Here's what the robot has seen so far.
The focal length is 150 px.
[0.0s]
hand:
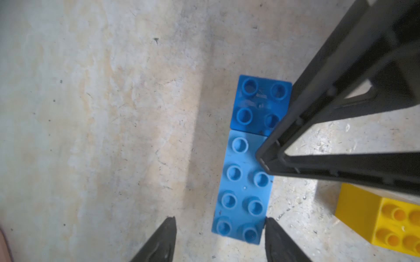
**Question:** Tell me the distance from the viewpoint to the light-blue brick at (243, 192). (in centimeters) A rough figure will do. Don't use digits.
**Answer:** nine centimetres

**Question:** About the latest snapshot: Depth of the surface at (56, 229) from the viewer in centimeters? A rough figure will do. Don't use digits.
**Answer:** seventeen centimetres

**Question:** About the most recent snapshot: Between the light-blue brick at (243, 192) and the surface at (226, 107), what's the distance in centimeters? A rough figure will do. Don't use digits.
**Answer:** eight centimetres

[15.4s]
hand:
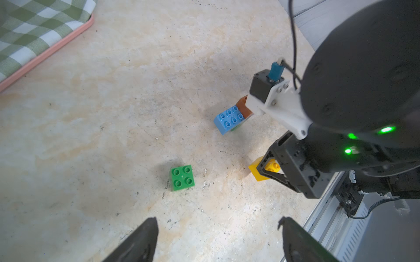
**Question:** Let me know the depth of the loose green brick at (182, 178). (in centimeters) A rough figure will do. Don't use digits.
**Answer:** twenty-two centimetres

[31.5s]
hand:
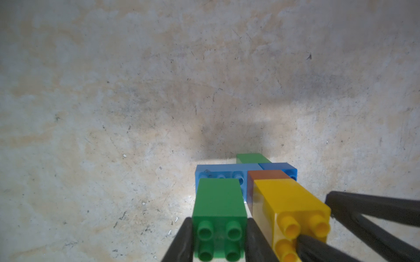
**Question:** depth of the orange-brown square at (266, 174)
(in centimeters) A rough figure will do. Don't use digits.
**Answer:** twelve centimetres

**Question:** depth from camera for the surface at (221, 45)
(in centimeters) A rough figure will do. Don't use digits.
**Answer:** seventeen centimetres

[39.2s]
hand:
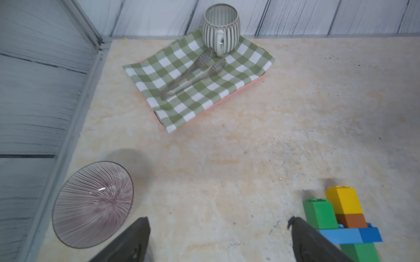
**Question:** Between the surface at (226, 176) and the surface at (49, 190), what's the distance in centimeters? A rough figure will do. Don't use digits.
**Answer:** thirty-four centimetres

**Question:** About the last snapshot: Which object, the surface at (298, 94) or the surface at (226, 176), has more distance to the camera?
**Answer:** the surface at (298, 94)

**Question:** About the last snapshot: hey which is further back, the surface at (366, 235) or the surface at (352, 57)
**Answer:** the surface at (352, 57)

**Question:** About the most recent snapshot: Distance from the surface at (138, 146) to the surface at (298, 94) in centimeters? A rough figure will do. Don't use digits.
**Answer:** thirty-three centimetres

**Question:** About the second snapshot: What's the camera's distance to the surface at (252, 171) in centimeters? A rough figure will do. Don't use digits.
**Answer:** twenty-seven centimetres

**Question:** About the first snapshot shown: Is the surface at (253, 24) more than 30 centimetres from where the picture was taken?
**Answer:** nope

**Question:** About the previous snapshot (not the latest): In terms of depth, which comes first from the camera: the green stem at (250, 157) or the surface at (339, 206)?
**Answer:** the surface at (339, 206)

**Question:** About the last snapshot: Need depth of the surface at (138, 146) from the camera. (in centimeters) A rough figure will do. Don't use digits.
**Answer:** twenty-six centimetres

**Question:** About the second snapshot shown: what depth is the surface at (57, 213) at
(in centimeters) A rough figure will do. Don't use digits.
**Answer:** nineteen centimetres

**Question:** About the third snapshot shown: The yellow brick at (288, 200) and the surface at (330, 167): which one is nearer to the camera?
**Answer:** the yellow brick at (288, 200)

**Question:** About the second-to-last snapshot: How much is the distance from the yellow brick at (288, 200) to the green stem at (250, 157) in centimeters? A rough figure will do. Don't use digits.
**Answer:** eight centimetres

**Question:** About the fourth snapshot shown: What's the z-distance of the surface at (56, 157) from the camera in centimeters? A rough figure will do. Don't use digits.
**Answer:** thirty-one centimetres

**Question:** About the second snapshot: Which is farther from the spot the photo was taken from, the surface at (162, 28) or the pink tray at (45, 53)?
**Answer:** the surface at (162, 28)

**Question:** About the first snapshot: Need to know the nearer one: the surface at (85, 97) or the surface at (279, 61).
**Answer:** the surface at (279, 61)

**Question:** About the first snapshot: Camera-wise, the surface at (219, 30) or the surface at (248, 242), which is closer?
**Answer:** the surface at (248, 242)

